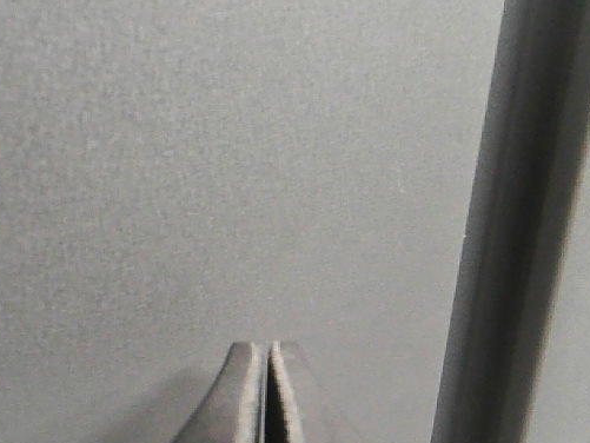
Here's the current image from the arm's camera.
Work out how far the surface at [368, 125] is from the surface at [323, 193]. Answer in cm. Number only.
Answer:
2.2
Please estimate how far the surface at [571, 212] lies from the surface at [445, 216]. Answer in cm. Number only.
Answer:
4.6
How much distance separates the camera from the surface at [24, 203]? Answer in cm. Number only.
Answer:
10.8
